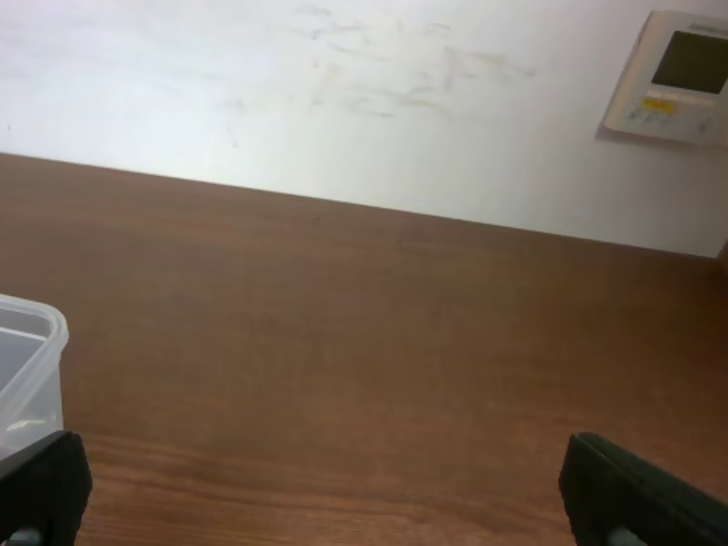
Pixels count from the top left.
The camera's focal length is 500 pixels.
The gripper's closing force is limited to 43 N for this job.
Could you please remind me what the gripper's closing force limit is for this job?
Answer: The gripper's closing force is limited to 43 N.
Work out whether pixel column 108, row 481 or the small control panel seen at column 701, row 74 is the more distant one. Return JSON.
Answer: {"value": "small control panel seen at column 701, row 74"}
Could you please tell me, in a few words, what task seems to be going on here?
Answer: Unclear; perhaps approaching a plastic container
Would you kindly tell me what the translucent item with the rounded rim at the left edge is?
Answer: It appears to be a clear plastic container, only partly in view.
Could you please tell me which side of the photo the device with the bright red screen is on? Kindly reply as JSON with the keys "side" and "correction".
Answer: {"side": "right", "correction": "The device's screen is dark, not bright red."}
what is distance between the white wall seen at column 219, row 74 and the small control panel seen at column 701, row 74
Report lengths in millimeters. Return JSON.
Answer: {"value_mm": 527}
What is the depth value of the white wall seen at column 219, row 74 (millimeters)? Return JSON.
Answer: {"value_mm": 543}
